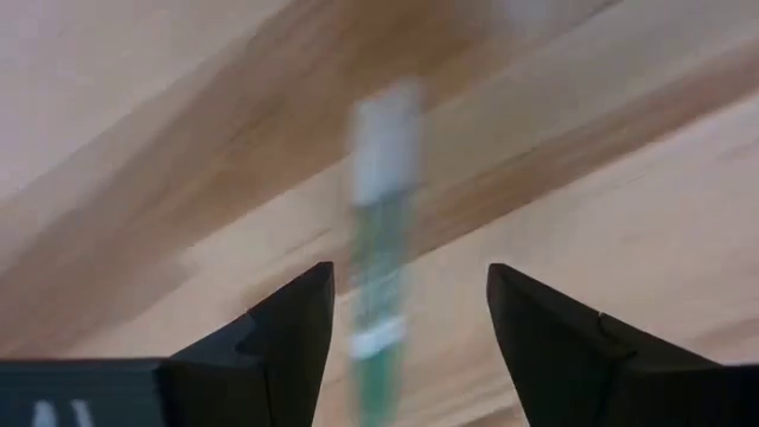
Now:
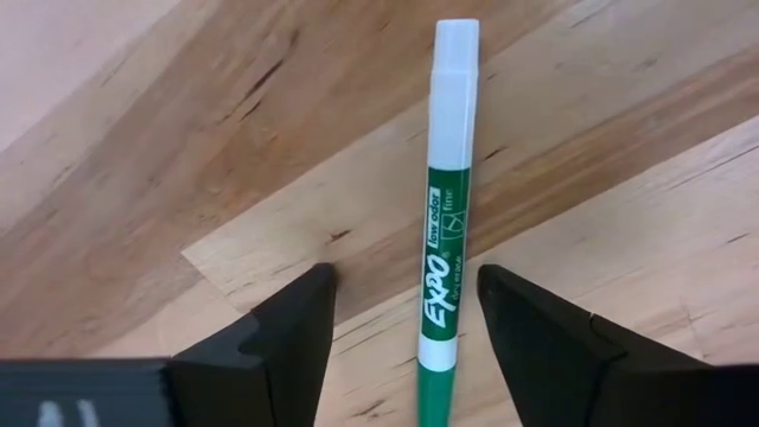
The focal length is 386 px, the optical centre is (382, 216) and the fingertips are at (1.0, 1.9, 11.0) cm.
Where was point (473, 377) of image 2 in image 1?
[420, 352]
